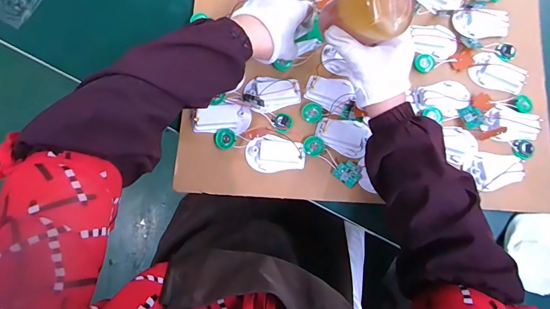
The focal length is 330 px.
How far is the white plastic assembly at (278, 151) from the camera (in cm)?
45.7
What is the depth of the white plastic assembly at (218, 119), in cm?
46.1
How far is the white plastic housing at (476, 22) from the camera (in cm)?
50.5
